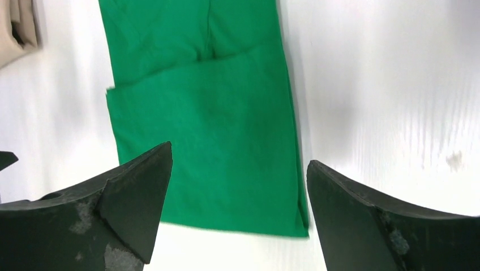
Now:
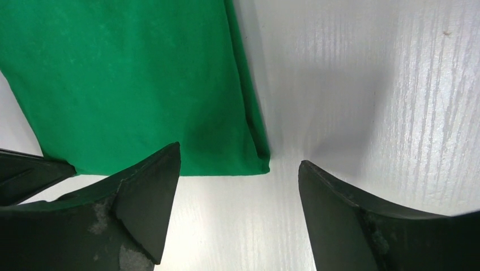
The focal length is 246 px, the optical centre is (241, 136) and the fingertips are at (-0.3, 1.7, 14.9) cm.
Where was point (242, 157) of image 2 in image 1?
[293, 224]
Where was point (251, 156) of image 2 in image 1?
[299, 225]
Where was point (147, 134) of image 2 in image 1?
[224, 202]
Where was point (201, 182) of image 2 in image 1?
[261, 242]
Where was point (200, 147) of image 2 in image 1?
[264, 215]
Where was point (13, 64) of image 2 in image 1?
[127, 137]
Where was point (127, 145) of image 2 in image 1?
[207, 207]
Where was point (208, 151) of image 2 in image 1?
[272, 219]
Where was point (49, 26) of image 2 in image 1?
[166, 120]
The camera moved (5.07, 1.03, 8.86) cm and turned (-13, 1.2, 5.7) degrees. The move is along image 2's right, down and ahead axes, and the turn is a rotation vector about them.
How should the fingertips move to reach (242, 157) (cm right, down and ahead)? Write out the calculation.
In image 1: (293, 224)
Lens distortion: small
With the camera's turn undone = (293, 224) rotated by (13, -1.2, -5.7) degrees = (291, 160)
Disparity in x = 291 - 242 = 49 px
Pixels from centre = 291 - 241 = 50 px
Depth = (focal length × move right - pixels from centre × move ahead) / disparity = (246 × 5.07 - 50 × 8.86) / 49 = (1247.22 - 443) / 49 = 804.22 / 49 = 16.4 cm
Right of the camera = (x - centre x) × depth / focal length = (242 - 241) × 16.4 / 246 = 0.1 cm
Down from the camera = (y - centre y) × depth / focal length = (157 - 136) × 16.4 / 246 = 1.4 cm
Offset = (right, down, depth) - fingertips = (0.1, 1.4, 16.4) - (-0.3, 1.7, 14.9) = (0.4, -0.3, 1.5) cm
Between the fingers? maybe
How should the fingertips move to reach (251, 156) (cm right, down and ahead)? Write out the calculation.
In image 1: (299, 225)
Lens distortion: small
With the camera's turn undone = (299, 225) rotated by (13, -1.2, -5.7) degrees = (296, 160)
Disparity in x = 296 - 251 = 45 px
Pixels from centre = 296 - 241 = 55 px
Depth = (focal length × move right - pixels from centre × move ahead) / disparity = (246 × 5.07 - 55 × 8.86) / 45 = (1247.22 - 487.3) / 45 = 759.92 / 45 = 16.9 cm
Right of the camera = (x - centre x) × depth / focal length = (251 - 241) × 16.9 / 246 = 0.7 cm
Down from the camera = (y - centre y) × depth / focal length = (156 - 136) × 16.9 / 246 = 1.4 cm
Offset = (right, down, depth) - fingertips = (0.7, 1.4, 16.9) - (-0.3, 1.7, 14.9) = (1.0, -0.3, 2.0) cm
Between the fingers? no
